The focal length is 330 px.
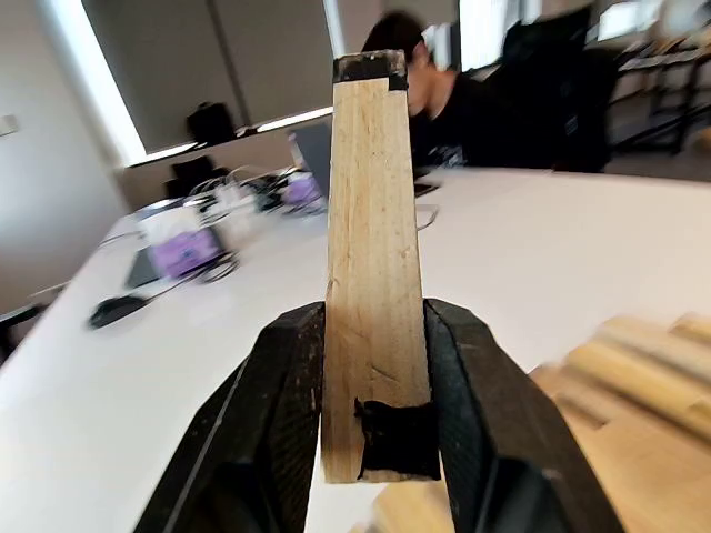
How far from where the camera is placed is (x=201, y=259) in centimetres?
75.1

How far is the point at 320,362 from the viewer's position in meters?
0.087

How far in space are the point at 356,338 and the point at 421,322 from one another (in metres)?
0.018

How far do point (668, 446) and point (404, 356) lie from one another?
254 millimetres

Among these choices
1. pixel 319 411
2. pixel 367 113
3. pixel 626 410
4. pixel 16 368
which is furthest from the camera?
pixel 16 368

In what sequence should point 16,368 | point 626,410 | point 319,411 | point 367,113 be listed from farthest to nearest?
1. point 16,368
2. point 626,410
3. point 367,113
4. point 319,411

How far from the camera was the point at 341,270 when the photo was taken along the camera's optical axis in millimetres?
99

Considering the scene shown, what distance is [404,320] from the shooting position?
3.58 inches

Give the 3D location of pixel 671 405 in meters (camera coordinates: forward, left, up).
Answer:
(0.243, -0.224, -0.086)

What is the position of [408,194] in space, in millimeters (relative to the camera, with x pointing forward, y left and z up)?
(108, -14, 30)

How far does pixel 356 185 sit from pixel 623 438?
26.4 centimetres

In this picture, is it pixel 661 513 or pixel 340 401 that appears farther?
pixel 661 513

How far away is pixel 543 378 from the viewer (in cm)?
29.6

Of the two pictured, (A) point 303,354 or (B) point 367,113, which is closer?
(A) point 303,354

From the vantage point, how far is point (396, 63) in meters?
0.128

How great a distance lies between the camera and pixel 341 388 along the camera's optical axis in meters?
0.087

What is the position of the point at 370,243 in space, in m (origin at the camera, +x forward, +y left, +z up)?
(0.101, -0.002, 0.013)

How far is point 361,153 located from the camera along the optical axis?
4.53 inches

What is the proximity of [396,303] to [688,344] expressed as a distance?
345 mm

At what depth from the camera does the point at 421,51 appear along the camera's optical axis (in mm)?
871

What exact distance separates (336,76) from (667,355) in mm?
342

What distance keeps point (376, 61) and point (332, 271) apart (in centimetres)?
8.7

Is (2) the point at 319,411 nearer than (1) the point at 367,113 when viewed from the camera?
Yes
